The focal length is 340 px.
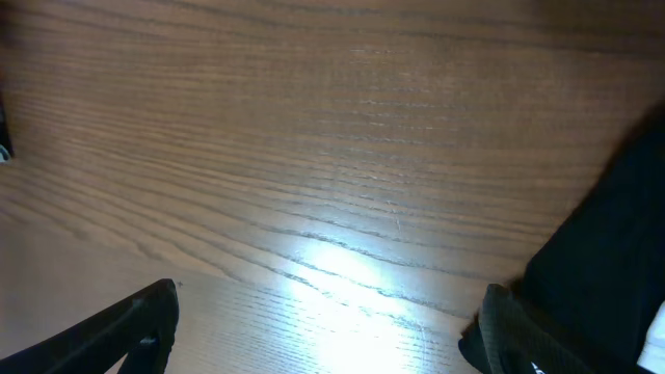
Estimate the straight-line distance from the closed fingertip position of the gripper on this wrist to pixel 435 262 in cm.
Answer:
15.3

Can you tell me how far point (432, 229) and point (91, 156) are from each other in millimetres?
305

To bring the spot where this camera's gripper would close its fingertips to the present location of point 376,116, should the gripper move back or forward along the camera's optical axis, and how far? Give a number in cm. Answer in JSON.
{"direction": "forward", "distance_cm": 12.9}

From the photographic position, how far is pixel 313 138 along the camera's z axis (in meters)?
0.240

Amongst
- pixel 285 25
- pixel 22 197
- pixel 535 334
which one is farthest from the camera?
pixel 22 197

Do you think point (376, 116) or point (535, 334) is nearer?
point (535, 334)

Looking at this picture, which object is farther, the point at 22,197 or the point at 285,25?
the point at 22,197

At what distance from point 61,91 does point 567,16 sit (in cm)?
39.6

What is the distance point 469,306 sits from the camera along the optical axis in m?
0.227

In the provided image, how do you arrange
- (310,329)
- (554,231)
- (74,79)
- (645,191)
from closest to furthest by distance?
(645,191) < (554,231) < (310,329) < (74,79)

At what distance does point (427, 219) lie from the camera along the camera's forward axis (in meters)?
0.225

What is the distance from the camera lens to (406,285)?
23.7cm

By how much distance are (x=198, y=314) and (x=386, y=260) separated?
181 millimetres

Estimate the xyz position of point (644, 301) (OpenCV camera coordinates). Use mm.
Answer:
(172, 63, 182)

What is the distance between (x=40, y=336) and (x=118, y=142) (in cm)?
26.8

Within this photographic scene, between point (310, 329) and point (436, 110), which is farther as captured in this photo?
point (310, 329)

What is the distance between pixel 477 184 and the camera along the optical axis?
0.695 ft

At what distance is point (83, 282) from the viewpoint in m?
0.342

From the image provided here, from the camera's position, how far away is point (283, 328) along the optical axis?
0.276 metres

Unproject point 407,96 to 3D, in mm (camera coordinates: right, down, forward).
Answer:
(50, -57, 215)

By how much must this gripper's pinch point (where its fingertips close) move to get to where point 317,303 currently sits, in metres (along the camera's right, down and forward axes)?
(-0.009, 0.057, 0.167)

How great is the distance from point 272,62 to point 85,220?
24.7cm

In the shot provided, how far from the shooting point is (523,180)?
0.667ft

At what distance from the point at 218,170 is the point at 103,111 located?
0.127 meters

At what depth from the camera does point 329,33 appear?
223 millimetres

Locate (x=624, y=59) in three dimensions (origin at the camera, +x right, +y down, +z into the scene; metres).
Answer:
(0.158, -0.067, 0.178)

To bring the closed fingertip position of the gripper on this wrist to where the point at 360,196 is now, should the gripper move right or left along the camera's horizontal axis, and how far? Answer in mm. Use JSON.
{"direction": "right", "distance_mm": 22}
